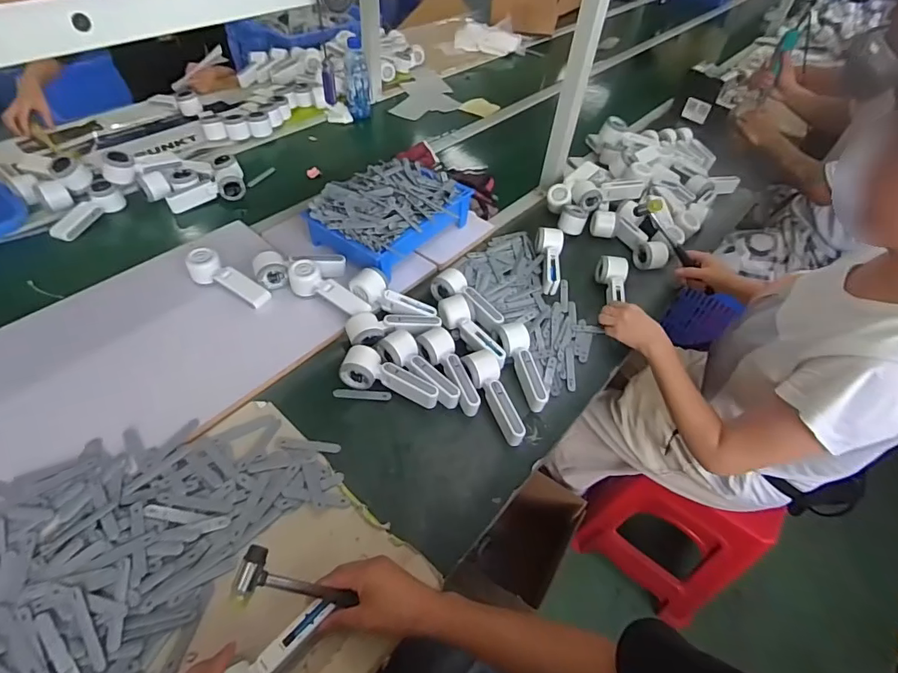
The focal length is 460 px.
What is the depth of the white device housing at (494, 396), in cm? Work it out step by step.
Endpoints: (474, 351), (520, 443)
Real size ≈ 17.0 cm
Apparent size = √((520 − 474)² + (443 − 351)²) = 103 px
Distance from the camera = focal length × real size ÷ apparent size = 460 × 17.0 ÷ 103 = 75.9 cm
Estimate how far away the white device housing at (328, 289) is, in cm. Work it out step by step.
Endpoints: (291, 262), (356, 314)
Real size ≈ 15.4 cm
Apparent size = √((356 − 291)² + (314 − 262)²) = 83 px
Distance from the camera = focal length × real size ÷ apparent size = 460 × 15.4 ÷ 83 = 85.3 cm
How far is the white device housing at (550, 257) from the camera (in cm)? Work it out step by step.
Endpoints: (551, 227), (545, 295)
Real size ≈ 14.7 cm
Apparent size = √((551 − 545)² + (295 − 227)²) = 68 px
Distance from the camera = focal length × real size ÷ apparent size = 460 × 14.7 ÷ 68 = 99.4 cm
